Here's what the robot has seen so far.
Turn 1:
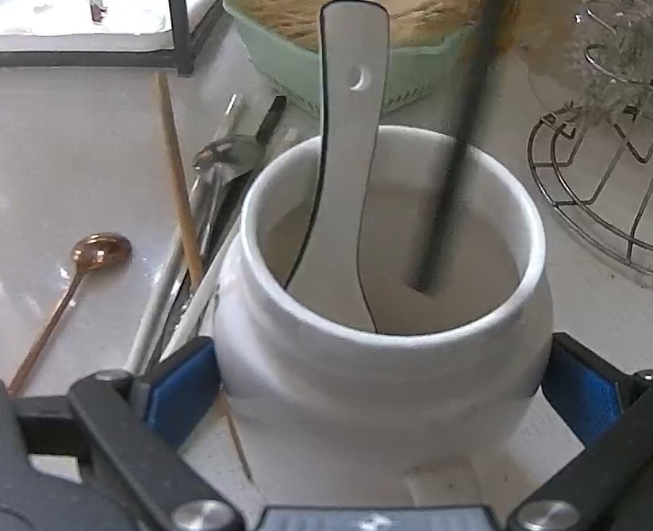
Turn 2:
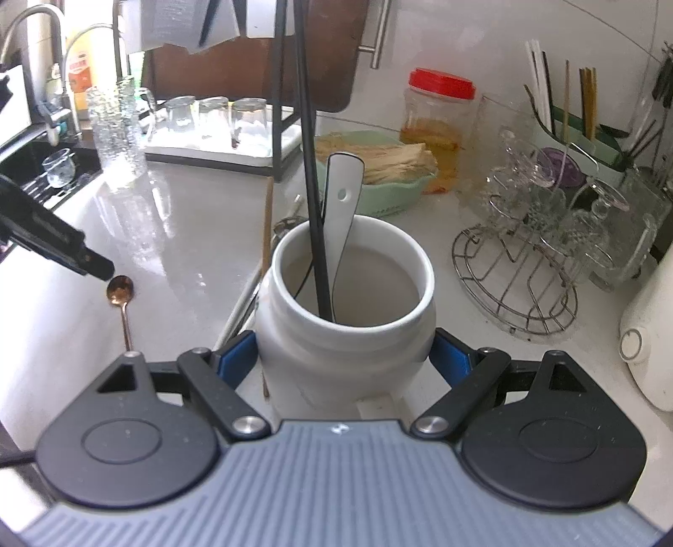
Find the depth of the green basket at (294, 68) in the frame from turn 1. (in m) 0.316 m
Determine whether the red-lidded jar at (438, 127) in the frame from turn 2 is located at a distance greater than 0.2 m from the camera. yes
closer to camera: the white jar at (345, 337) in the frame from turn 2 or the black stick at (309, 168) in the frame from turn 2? the white jar
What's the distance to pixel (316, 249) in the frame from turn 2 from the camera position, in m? 0.122 m
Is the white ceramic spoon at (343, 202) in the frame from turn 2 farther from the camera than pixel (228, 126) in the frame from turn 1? no
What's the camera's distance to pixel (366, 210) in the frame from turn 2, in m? 0.328 m
